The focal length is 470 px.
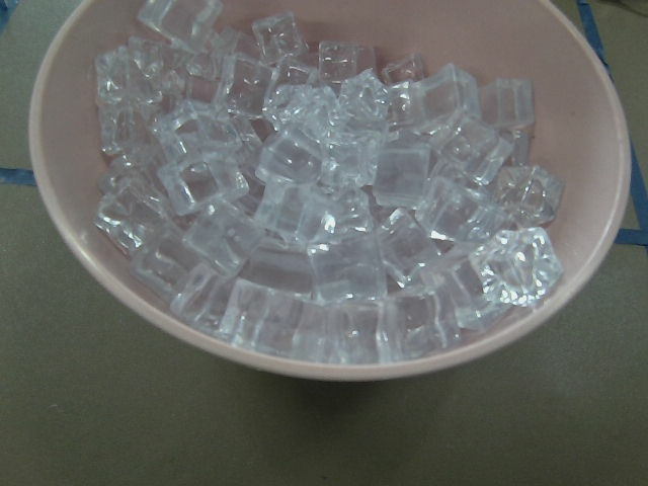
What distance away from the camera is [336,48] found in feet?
0.76

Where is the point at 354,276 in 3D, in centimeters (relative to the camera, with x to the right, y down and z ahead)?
(1.1, 1.1, 17.1)

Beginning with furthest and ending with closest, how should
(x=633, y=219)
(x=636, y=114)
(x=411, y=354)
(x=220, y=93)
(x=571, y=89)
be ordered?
(x=636, y=114) > (x=633, y=219) > (x=220, y=93) > (x=571, y=89) > (x=411, y=354)

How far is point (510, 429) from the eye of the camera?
21.1 centimetres

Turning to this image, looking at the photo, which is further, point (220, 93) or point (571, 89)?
point (220, 93)

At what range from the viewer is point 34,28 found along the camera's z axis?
0.30 metres

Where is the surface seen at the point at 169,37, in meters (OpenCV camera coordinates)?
(-0.068, -0.092, 0.208)

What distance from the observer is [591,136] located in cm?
17.9

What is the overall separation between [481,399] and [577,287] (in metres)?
0.10

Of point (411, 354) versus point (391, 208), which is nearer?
point (411, 354)

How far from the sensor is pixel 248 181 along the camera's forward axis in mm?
198

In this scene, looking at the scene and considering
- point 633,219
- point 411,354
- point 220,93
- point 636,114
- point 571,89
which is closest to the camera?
point 411,354

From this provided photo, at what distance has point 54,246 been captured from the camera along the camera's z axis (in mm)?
235

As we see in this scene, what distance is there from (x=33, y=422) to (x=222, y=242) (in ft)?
0.39

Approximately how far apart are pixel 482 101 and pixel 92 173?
6.56 inches

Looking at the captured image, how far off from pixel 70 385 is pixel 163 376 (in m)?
0.04

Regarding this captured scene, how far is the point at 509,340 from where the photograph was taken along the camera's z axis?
0.13 meters

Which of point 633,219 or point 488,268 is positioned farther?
point 633,219

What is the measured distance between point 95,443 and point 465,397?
0.16 meters

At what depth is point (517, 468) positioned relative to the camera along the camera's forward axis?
0.20 m

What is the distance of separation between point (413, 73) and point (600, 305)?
15.3 centimetres

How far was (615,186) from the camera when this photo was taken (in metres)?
0.16

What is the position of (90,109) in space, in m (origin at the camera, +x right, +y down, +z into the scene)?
(-0.090, -0.053, 0.182)
